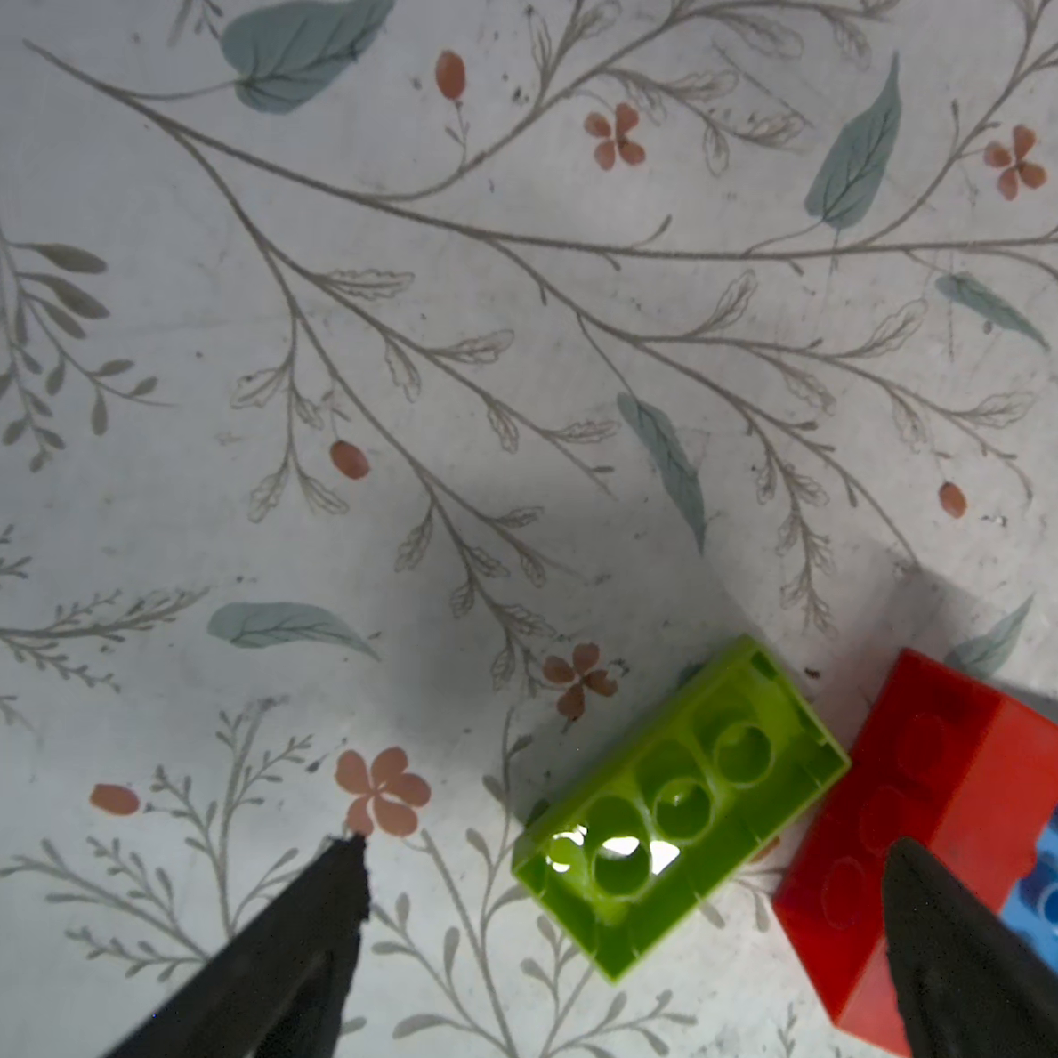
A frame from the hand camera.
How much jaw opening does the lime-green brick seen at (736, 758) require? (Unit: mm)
approximately 32 millimetres
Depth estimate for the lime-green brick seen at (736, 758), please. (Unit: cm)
approximately 12.1 centimetres
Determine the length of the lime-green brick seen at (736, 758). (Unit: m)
approximately 0.063 metres
